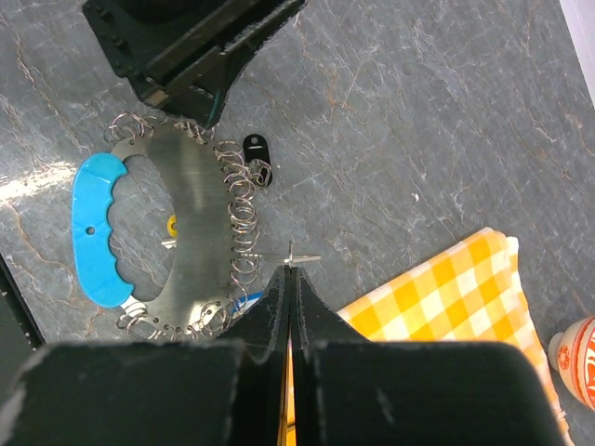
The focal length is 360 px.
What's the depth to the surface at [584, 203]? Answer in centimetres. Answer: Around 48.8 centimetres.
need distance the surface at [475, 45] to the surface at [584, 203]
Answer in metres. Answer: 0.262 metres
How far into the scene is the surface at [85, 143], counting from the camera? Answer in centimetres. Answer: About 27.3 centimetres.
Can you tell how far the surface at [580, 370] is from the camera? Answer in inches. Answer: It's roughly 15.3 inches from the lens.
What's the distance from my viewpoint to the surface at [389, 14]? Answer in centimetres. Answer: The surface at [389, 14] sits about 38.6 centimetres away.
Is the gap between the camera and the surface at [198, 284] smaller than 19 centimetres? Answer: No
